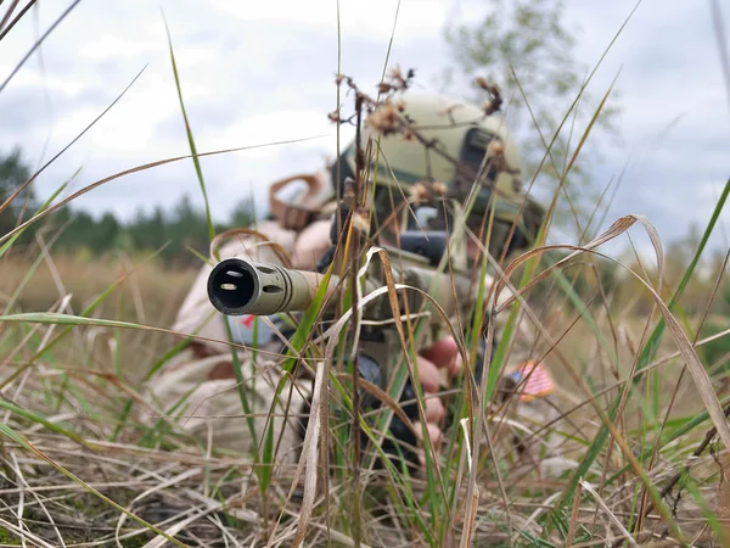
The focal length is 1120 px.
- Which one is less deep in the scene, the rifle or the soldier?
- the rifle
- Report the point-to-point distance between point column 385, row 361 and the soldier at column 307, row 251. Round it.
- 37 cm
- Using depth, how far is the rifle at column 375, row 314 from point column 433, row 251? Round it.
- 16 cm
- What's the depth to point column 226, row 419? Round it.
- 117 cm
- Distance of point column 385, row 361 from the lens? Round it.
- 103 cm
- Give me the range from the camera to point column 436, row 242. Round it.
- 108 cm
